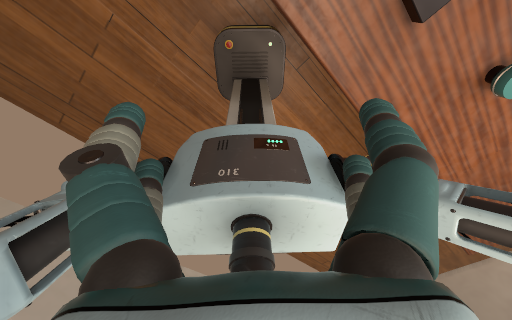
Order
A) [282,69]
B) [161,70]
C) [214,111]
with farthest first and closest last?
[214,111] → [161,70] → [282,69]

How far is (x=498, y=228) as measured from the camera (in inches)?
10.56

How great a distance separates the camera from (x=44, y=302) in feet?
6.868

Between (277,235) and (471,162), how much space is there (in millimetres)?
1351

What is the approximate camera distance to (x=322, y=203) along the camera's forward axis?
320 mm

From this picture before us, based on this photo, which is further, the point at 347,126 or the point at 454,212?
the point at 347,126

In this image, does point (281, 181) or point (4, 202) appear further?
point (4, 202)

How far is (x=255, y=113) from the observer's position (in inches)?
37.37

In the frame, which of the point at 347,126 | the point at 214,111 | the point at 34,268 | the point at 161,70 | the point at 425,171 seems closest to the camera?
the point at 425,171

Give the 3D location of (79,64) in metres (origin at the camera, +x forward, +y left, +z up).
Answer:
(1.520, 1.266, 0.685)

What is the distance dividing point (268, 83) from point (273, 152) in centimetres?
111.1

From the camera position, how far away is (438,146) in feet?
3.476

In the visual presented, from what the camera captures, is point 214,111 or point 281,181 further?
point 214,111

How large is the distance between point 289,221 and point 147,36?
162.6 cm

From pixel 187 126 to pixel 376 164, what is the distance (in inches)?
74.73

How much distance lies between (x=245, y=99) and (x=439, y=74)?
0.821 meters

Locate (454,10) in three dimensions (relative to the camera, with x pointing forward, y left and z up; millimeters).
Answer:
(717, -672, 506)

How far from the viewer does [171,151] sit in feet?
6.547

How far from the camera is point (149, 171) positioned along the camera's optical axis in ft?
0.404

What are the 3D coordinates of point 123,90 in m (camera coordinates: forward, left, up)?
(1.639, 1.025, 0.538)

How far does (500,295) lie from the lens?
3101 mm

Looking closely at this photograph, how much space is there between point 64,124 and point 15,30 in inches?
27.08

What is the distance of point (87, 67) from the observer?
1.533m
